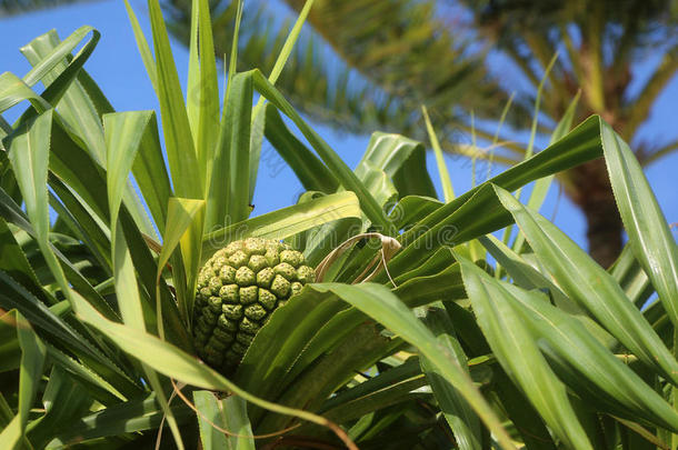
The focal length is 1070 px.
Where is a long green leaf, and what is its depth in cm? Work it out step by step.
Location: (642, 219)
Edges: (605, 123), (676, 326)
Apparent size = sqrt((676 - 605)^2 + (326 - 123)^2) = 215 px
Physical size: about 31.6 cm
Depth = focal length * physical size / apparent size = 1070 * 31.6 / 215 = 157.3 cm
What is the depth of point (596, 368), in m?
1.386
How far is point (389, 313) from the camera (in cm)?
132.8
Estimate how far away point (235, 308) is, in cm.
162.9
